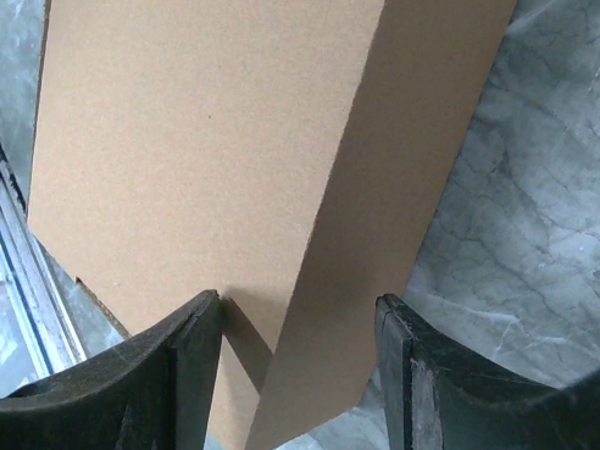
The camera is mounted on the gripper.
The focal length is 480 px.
[INFO] the surface at <583, 61> depth (cm): 13.3
[INFO] Distance (the surface at <437, 245>, the surface at <354, 67>) (cm): 7.7
[INFO] depth of the surface at <44, 200> (cm): 23.8
[INFO] depth gap the surface at <437, 245> vs the surface at <385, 65> (cm): 5.0
[INFO] true distance the surface at <194, 355> to the surface at <583, 61> (cm): 13.2
